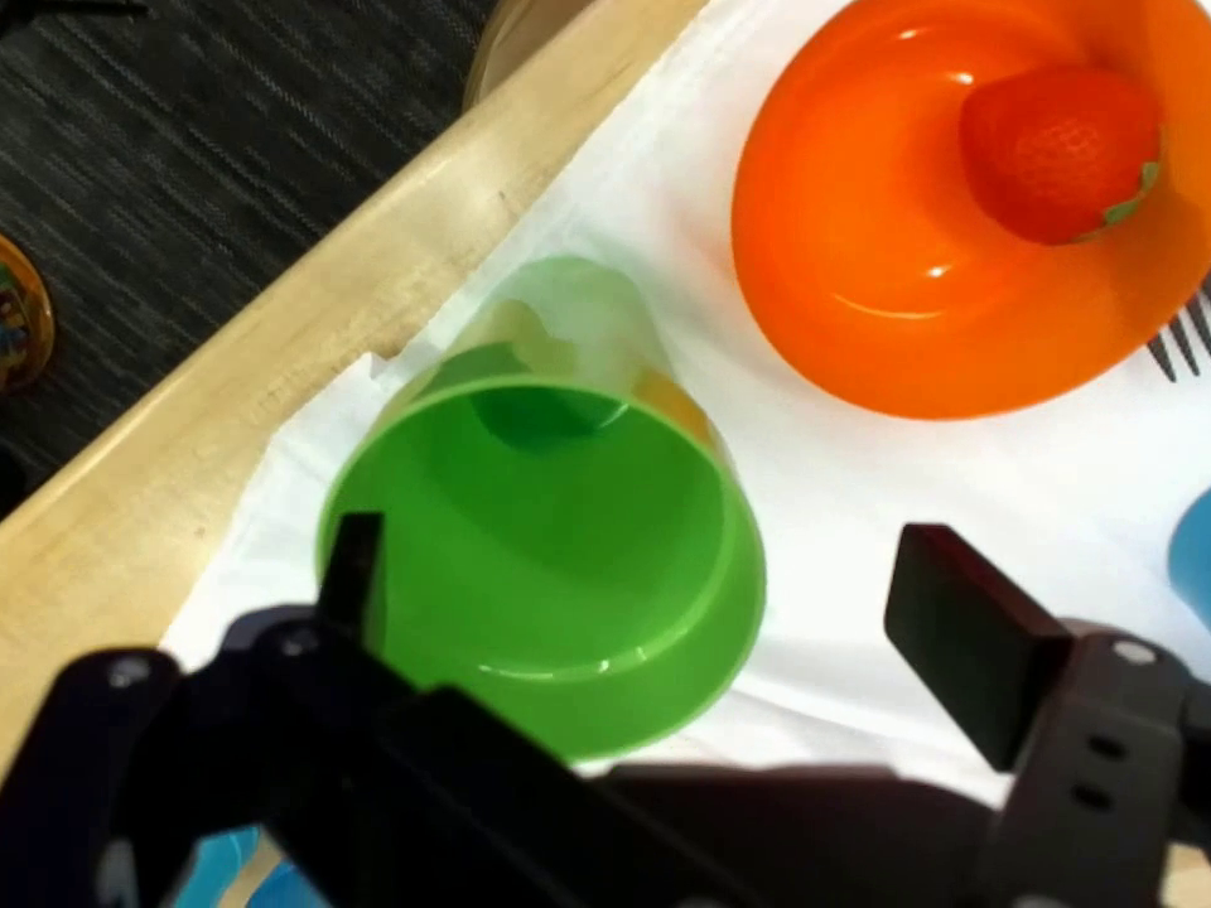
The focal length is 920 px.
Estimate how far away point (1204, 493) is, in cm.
29.9
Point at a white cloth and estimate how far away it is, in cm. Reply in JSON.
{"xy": [1062, 483], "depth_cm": 30.5}
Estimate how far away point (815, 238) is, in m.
0.28
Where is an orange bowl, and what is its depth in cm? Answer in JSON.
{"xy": [945, 319], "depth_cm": 27.3}
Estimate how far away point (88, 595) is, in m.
0.38
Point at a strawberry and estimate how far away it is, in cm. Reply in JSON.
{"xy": [1057, 124], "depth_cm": 22.8}
